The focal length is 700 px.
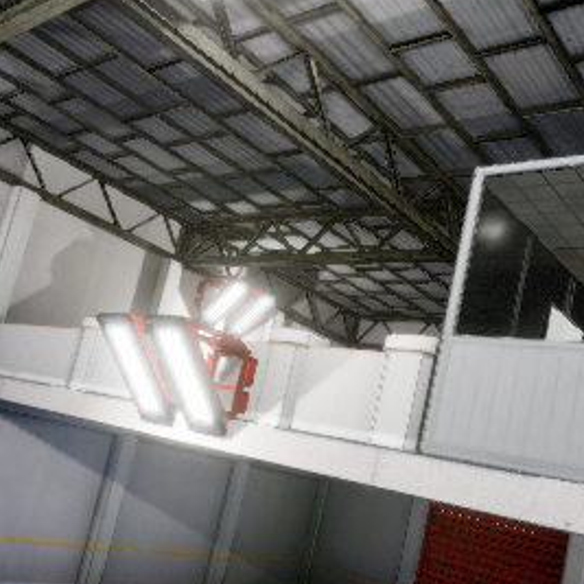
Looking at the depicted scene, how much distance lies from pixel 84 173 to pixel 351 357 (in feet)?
32.8

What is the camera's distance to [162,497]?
672 inches

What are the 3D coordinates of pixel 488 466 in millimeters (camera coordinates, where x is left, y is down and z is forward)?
(-1762, 1595, 6196)

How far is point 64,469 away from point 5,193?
598cm

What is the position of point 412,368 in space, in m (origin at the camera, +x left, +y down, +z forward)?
(-1.20, 0.80, 7.03)

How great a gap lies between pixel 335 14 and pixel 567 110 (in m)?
3.30

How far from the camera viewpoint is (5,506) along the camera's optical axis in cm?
1402

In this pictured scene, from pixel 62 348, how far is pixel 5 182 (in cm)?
448

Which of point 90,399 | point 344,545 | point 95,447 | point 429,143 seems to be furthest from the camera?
point 344,545

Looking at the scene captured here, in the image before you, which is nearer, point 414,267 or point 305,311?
point 414,267

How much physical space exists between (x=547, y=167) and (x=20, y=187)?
10794 mm

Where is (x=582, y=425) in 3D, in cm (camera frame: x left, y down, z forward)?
(-243, 114, 584)

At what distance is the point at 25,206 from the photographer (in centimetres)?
1426

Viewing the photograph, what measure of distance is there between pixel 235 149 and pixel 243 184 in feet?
5.18

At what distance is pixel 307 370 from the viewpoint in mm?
8061

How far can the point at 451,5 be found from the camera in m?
8.24

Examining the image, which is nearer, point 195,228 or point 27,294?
point 27,294

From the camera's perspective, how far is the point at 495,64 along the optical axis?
29.8ft

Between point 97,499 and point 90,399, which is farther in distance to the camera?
point 97,499

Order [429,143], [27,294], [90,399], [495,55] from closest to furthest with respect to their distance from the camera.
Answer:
[495,55]
[90,399]
[429,143]
[27,294]

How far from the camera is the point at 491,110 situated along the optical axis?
10.1 m

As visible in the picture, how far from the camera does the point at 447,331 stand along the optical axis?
6.97m

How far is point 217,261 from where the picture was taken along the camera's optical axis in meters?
16.7
